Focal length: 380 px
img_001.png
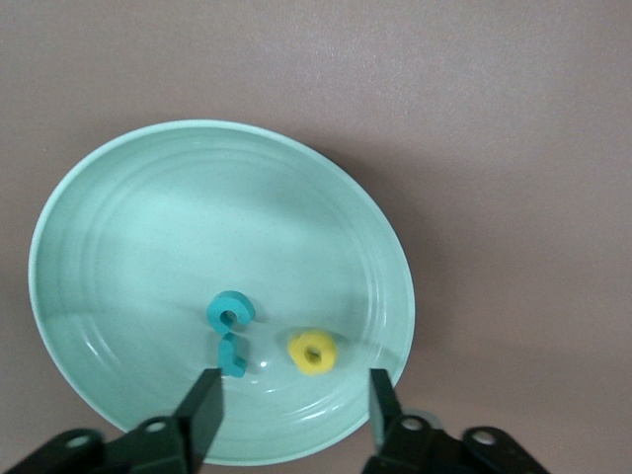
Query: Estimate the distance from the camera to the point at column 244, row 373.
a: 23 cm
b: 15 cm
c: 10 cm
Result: a
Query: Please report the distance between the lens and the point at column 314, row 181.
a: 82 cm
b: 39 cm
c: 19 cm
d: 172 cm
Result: c
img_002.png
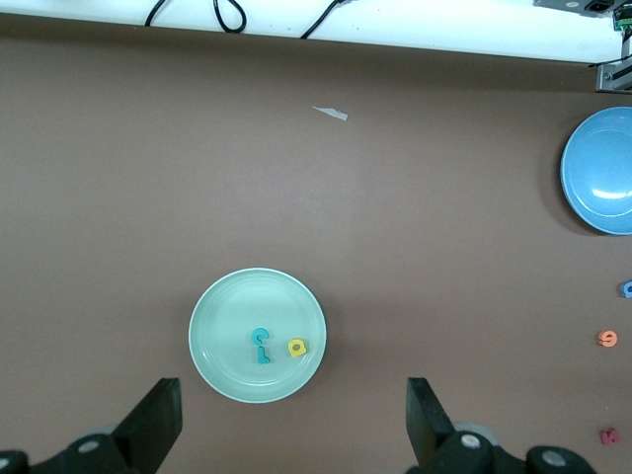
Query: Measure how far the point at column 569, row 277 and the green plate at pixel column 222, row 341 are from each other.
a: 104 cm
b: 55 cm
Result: b
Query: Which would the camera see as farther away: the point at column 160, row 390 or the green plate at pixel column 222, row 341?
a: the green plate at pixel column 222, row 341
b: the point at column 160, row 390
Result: a
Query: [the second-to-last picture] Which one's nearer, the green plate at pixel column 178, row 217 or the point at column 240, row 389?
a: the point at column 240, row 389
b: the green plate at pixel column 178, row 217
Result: b
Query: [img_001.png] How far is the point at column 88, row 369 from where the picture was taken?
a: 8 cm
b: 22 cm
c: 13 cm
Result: b
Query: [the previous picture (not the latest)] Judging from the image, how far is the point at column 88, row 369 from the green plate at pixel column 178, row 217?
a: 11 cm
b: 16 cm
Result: a
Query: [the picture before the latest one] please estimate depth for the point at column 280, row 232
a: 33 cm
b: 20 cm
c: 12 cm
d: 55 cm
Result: b
